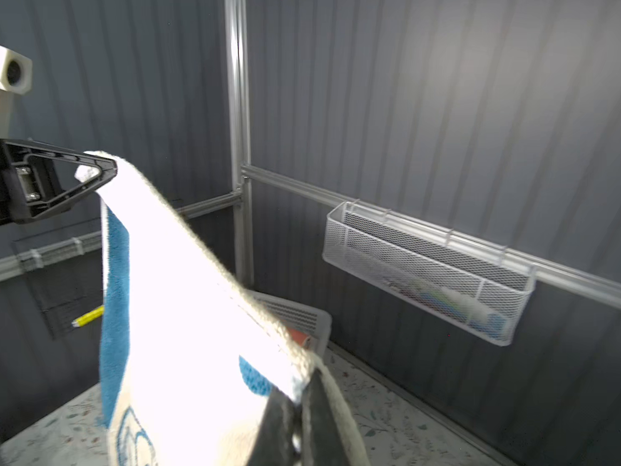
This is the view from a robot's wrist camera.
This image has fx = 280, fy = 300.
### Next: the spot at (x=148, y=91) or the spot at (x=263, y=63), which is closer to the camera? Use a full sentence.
Comparing the spot at (x=148, y=91) with the spot at (x=263, y=63), the nearer to the camera is the spot at (x=148, y=91).

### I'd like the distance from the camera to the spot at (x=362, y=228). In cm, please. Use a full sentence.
The spot at (x=362, y=228) has a depth from the camera of 72.2 centimetres.

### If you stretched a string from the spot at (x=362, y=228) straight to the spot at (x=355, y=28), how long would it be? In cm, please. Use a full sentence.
Measured in 3D, the distance from the spot at (x=362, y=228) to the spot at (x=355, y=28) is 42.4 centimetres.

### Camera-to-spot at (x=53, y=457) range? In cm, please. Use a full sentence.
Along the camera's viewing axis, the spot at (x=53, y=457) is 59.9 centimetres out.

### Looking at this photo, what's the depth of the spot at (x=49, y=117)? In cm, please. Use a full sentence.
The spot at (x=49, y=117) appears at a camera distance of 54.0 centimetres.

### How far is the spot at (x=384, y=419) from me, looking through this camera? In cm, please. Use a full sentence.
The distance from the camera to the spot at (x=384, y=419) is 73.3 centimetres.

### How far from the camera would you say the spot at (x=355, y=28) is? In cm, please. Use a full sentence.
From where the picture was taken, the spot at (x=355, y=28) is about 60.1 centimetres away.

